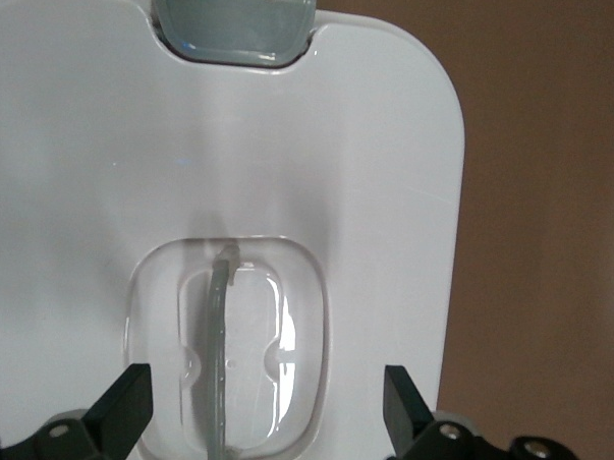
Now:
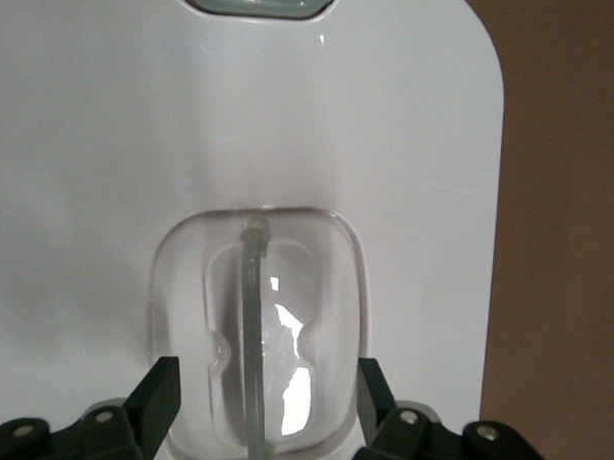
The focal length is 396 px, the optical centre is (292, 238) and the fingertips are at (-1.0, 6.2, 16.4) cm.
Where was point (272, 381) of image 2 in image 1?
[238, 394]
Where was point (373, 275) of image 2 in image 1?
[335, 297]
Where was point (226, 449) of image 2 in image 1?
[194, 453]
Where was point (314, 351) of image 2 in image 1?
[278, 368]
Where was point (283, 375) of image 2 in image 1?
[249, 388]
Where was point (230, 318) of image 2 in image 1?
[202, 335]
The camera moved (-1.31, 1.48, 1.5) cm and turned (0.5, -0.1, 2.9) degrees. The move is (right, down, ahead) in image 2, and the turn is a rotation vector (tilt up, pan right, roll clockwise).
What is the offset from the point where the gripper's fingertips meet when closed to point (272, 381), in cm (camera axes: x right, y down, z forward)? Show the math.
Match in image 1: (238, 394)
Lens distortion: small
Without the rotation = (238, 394) rotated by (-0.5, 0.1, -2.9) degrees = (247, 400)
Shift in x = 247 − 272 = -25 px
Pixels from centre = 247 − 292 = -45 px
Depth = (focal length × move right − pixels from centre × move ahead) / shift = (396 × (-1.31) − (-45) × 1.5) / (-25) = (-518.76 − (-67.5)) / (-25) = -451.26 / (-25) = 18.1 cm
Right of the camera = (x − centre x) × depth / focal length = (272 − 292) × 18.1 / 396 = -0.9 cm
Down from the camera = (y − centre y) × depth / focal length = (381 − 238) × 18.1 / 396 = 6.5 cm
From the fingertips = (right, down, depth) − fingertips = (-0.9, 6.5, 18.1) − (-1.0, 6.2, 16.4) = (0.1, 0.3, 1.7) cm
Between the fingers? no
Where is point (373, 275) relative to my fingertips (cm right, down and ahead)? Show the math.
Match in image 1: (335, 297)
Lens distortion: small
Without the rotation = (335, 297) rotated by (-0.5, 0.1, -2.9) degrees = (339, 298)
Shift in x = 339 − 373 = -34 px
Pixels from centre = 339 − 292 = 47 px
Depth = (focal length × move right − pixels from centre × move ahead) / shift = (396 × (-1.31) − 47 × 1.5) / (-34) = (-518.76 − 70.5) / (-34) = -589.26 / (-34) = 17.3 cm
Right of the camera = (x − centre x) × depth / focal length = (373 − 292) × 17.3 / 396 = 3.5 cm
Down from the camera = (y − centre y) × depth / focal length = (275 − 238) × 17.3 / 396 = 1.6 cm
From the fingertips = (right, down, depth) − fingertips = (3.5, 1.6, 17.3) − (-1.0, 6.2, 16.4) = (4.5, -4.6, 0.9) cm
Between the fingers? no
